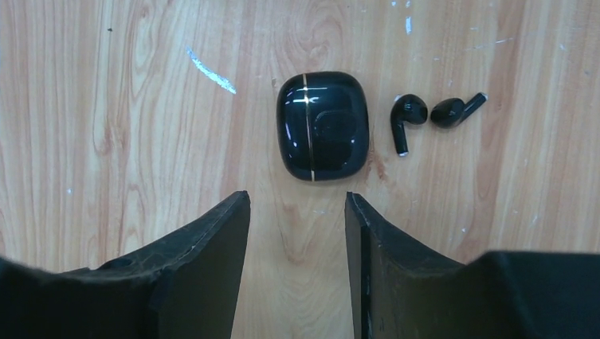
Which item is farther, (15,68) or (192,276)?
(15,68)

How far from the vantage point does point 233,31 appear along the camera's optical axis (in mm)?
177

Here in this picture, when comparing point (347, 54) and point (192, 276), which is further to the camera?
point (347, 54)

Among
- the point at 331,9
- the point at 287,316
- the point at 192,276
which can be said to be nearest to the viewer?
the point at 192,276

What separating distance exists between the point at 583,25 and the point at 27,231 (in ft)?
1.05

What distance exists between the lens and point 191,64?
0.587 ft

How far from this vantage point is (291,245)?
191mm

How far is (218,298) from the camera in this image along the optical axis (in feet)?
0.34

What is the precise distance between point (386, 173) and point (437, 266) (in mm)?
119

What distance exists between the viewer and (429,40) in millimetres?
177

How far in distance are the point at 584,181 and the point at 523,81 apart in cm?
6.6

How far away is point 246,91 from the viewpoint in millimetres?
180

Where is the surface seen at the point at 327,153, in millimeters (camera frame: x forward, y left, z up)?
(162, -13, 8)

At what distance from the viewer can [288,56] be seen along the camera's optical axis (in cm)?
17.8

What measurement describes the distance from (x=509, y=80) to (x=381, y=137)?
75mm

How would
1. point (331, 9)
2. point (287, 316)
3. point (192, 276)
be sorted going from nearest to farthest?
point (192, 276) < point (331, 9) < point (287, 316)

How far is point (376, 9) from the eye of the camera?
0.574ft

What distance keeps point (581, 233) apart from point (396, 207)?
0.352 ft

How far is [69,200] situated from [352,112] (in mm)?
159

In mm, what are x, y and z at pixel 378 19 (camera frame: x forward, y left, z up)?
(176, -41, 79)

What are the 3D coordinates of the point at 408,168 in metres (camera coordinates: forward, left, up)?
(0.185, -0.059, 0.001)

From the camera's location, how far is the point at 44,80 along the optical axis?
0.591 ft
